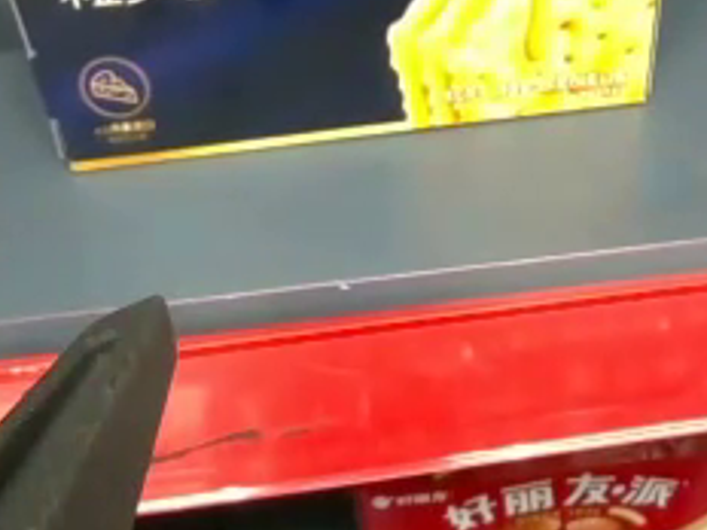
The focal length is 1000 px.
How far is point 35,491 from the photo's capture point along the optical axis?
0.09m

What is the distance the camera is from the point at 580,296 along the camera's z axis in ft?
0.85

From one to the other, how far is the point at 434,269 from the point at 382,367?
0.03 meters

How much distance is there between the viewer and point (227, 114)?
327mm

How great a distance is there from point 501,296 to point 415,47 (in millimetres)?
100

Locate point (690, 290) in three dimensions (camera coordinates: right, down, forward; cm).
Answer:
(9.1, 0.7, 26.0)

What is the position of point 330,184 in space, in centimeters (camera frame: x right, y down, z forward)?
(-0.6, -2.4, 31.0)

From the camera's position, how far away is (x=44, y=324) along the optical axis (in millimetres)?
261

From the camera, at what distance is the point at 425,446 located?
271 millimetres

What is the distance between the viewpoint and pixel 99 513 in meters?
0.10

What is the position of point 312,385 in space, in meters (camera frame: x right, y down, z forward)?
(-0.010, 0.032, 0.263)

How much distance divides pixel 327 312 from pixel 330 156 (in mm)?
73

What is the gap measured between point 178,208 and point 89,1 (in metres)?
0.06

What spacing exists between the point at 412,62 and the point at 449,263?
0.09m

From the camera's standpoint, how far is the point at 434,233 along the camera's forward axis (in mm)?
283

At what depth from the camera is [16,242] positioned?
288mm

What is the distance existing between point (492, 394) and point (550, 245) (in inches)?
1.75

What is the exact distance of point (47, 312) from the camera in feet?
0.86
